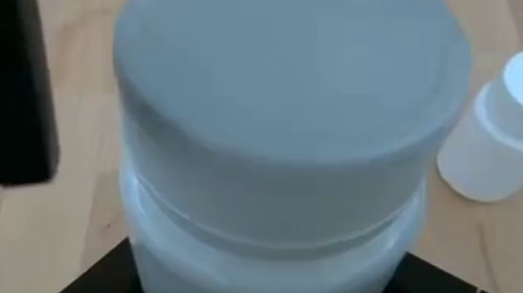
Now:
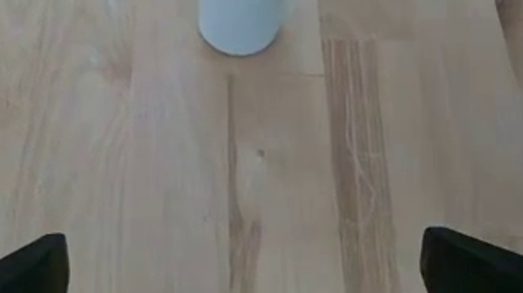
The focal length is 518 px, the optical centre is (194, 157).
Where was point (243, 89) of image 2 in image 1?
[496, 240]
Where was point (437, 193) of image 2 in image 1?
out of view
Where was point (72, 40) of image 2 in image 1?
hidden
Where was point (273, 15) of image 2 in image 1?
out of view
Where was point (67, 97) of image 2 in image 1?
hidden
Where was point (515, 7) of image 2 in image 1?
out of view
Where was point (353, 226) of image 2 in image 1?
out of view
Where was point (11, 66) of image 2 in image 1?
hidden
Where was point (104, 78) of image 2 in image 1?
hidden
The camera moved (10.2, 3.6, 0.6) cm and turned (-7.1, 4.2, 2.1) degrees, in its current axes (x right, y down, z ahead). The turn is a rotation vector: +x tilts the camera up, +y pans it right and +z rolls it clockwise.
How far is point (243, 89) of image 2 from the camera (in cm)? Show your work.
In image 1: (496, 240)
Lens distortion: small
Without the rotation = (496, 240) rotated by (7.1, -4.2, -2.1) degrees = (446, 163)
Shift in x = 446 − 243 = 203 px
Pixels from centre = 446 − 194 = 252 px
Depth = (focal length × move right − pixels from centre × move ahead) ÷ shift = (518 × 10.2 − 252 × 0.6) ÷ 203 = (5283.6 − 151.2) ÷ 203 = 5132.4 ÷ 203 = 25.3 cm
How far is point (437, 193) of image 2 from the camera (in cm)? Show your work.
In image 1: out of view, so can't triangulate
Depth ≈ 22.8 cm
